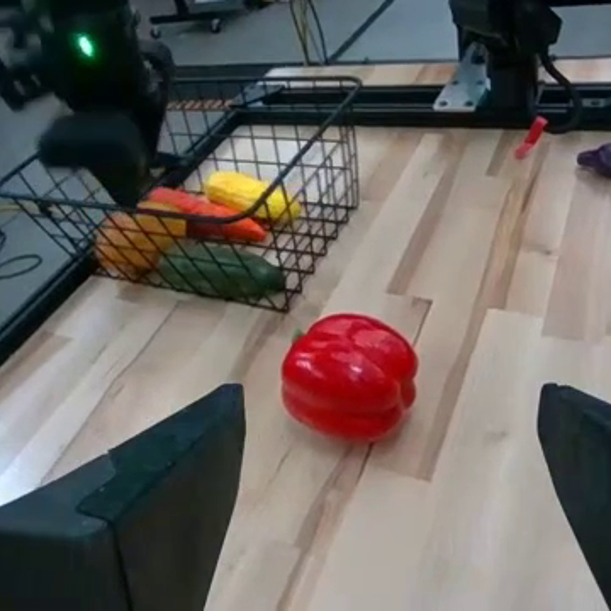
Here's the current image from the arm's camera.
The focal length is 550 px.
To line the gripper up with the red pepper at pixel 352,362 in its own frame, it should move 0.6 centimeters left and 8.8 centimeters down.
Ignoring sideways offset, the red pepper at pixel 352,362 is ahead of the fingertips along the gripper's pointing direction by 20.8 centimeters.
